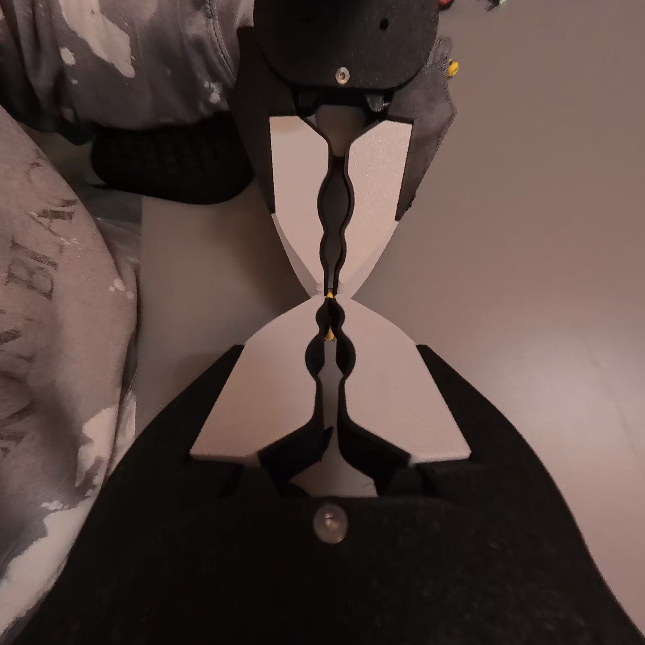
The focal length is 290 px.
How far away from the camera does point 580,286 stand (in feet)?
0.652

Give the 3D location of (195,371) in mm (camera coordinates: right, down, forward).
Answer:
(-103, 39, 243)

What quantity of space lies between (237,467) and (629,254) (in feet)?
0.913

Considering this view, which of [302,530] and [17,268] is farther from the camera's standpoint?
[17,268]

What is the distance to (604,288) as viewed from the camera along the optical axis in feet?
0.642

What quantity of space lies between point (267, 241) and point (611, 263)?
25.7 cm

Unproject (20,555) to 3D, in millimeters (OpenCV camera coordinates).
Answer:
(-204, 158, 208)

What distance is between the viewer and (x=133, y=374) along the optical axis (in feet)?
0.838

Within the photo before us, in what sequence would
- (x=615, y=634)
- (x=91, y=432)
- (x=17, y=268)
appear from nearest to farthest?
(x=615, y=634), (x=17, y=268), (x=91, y=432)

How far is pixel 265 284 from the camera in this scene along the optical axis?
247mm

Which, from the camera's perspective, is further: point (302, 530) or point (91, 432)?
point (91, 432)

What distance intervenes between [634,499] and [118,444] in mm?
350

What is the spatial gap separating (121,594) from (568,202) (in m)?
0.300

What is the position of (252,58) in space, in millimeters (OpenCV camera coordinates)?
(-29, -111, 122)

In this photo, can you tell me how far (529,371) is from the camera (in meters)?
0.195

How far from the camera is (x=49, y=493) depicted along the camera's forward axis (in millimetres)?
199

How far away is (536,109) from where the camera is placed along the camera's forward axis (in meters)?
0.230

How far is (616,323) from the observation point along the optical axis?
7.47 inches

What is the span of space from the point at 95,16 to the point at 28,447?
297 mm

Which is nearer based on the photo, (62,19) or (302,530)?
(302,530)

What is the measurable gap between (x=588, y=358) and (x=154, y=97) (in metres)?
0.387

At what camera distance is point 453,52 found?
25.5 cm

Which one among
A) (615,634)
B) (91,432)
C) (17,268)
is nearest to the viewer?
(615,634)
